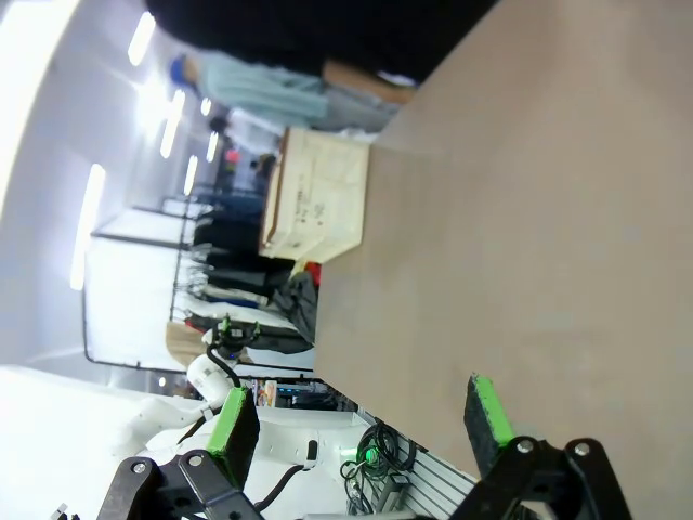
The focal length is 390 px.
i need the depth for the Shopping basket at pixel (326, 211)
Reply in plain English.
I'd say 89 centimeters.
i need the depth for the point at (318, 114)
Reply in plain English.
I'd say 184 centimeters.
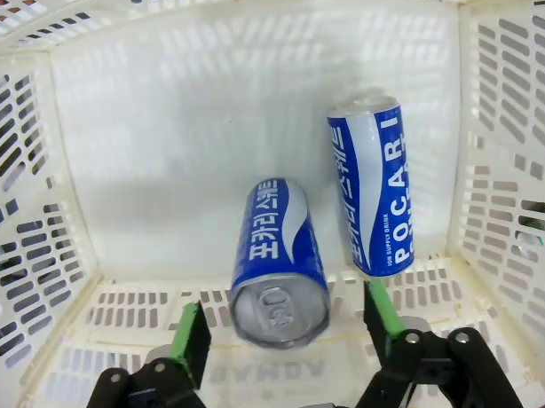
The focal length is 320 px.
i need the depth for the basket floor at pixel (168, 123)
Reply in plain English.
I'd say 24 centimeters.
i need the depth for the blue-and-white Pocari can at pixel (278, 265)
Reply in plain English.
I'd say 16 centimeters.
